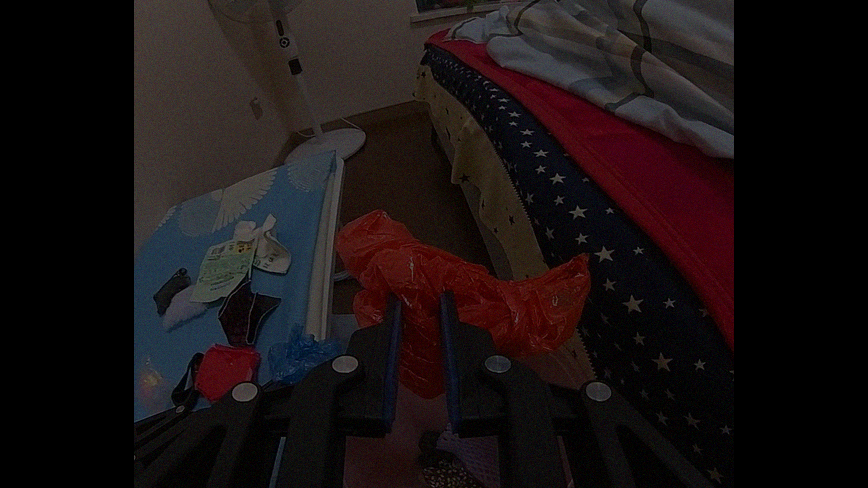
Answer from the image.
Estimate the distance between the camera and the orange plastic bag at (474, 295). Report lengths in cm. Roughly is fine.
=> 13 centimeters.
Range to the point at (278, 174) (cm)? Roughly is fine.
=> 58 centimeters.
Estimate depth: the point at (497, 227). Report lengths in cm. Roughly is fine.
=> 47 centimeters.
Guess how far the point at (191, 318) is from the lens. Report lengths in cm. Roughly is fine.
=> 34 centimeters.
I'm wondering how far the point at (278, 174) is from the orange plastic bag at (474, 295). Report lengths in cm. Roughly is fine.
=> 57 centimeters.
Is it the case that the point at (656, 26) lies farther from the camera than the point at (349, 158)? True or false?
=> False.
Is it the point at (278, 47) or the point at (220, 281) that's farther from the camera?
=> The point at (278, 47).
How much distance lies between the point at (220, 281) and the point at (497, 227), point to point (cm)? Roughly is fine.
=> 39 centimeters.
